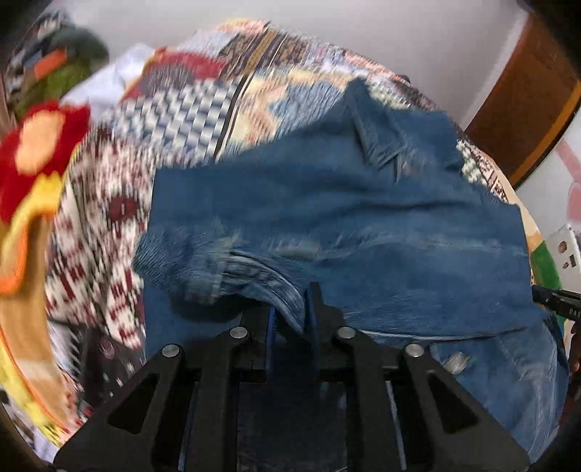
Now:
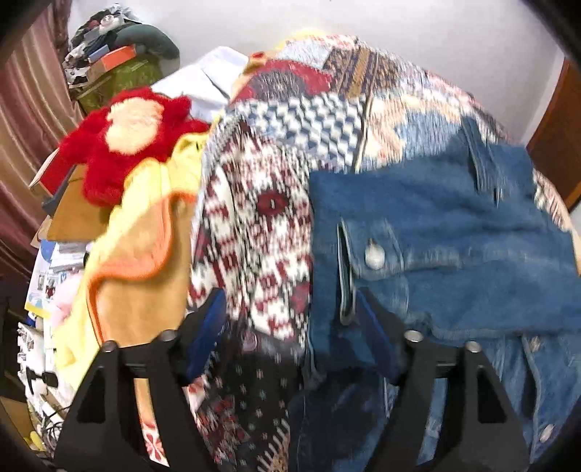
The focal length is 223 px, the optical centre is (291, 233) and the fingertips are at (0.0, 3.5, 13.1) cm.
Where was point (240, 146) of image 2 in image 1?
[96, 153]
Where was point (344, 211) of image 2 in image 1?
[178, 210]
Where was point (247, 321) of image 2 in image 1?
[103, 330]
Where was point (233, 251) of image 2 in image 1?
[79, 262]
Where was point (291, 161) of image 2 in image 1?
[146, 161]
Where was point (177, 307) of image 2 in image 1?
[42, 317]
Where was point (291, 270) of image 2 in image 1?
[135, 277]
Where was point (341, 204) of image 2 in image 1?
[176, 202]
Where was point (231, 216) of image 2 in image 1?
[76, 228]
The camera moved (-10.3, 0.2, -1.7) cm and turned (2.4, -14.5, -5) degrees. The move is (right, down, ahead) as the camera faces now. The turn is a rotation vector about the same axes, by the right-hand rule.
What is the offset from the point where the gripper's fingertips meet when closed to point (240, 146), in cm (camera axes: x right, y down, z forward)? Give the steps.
Match in image 1: (96, 153)
Lens distortion: too large to triangulate
Depth by eye ~ 23.5 cm
Right of the camera ~ -5.8 cm
Down from the camera ~ -9.9 cm
From the fingertips = (right, down, depth) - fingertips = (-5.8, -9.9, 23.5) - (0.0, 3.5, 13.1) = (-5.8, -13.4, 10.4) cm
If I closed now, would that point be between the fingertips? no
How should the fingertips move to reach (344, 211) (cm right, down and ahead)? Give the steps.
Match in image 1: (178, 210)
Lens distortion: too large to triangulate
Depth by eye ~ 21.8 cm
Right of the camera = (x - centre x) * depth / focal length = (344 - 291) * 21.8 / 223 = 5.2 cm
Down from the camera = (y - centre y) * depth / focal length = (211 - 233) * 21.8 / 223 = -2.2 cm
From the fingertips = (right, down, depth) - fingertips = (5.2, -2.2, 21.8) - (0.0, 3.5, 13.1) = (5.2, -5.7, 8.7) cm
If I closed now, would that point be between the fingertips? no
